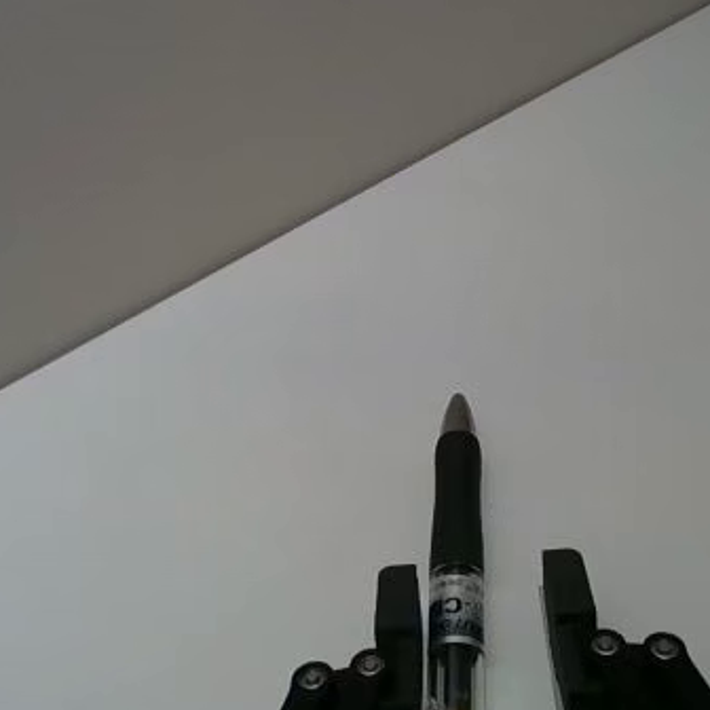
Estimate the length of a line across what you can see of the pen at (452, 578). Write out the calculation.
True size ≈ 1.1 cm
Opposite edges: (430, 578), (482, 578)
Apparent size = 482 − 430 = 52 px
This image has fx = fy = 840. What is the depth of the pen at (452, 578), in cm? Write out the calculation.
Depth = focal length × true size / apparent size = 840 × 1.1 / 52 = 17.8 cm
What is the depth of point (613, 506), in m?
0.201
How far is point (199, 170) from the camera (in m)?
0.263
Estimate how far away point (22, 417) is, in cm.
22.9
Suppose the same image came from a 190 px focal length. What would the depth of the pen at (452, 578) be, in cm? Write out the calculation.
Depth = focal length × true size / apparent size = 190 × 1.1 / 52 = 4.0 cm
